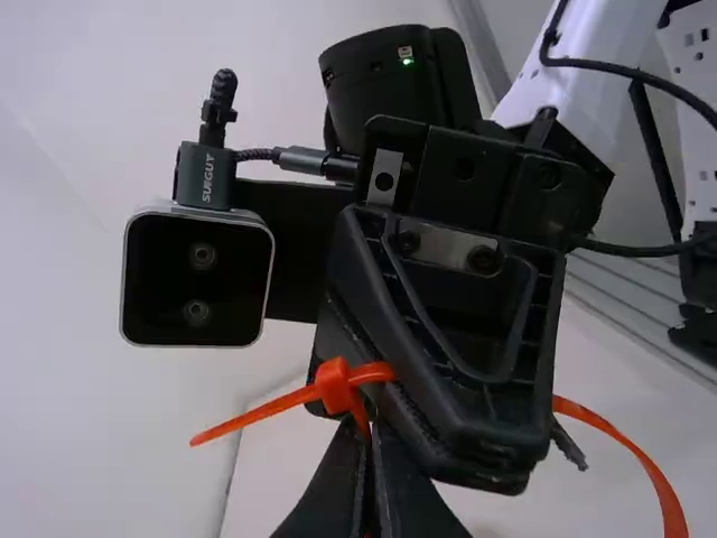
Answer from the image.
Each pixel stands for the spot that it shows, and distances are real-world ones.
Input: How far from point [275, 377] is point [108, 277]? Reply in plain English.
Output: About 0.395 m.
Input: Estimate depth: point [230, 33]. Reply in plain English.
Output: Its depth is about 0.758 m.
Input: What is the depth separation between point [689, 406] and point [275, 377], the farther of the two? Reply in plain English.
Output: Close to 0.510 m.
Input: By how much does the camera's distance to point [659, 121] exceed its distance to point [494, 238]? Reply in plain English.
Output: It's 0.475 m farther away.
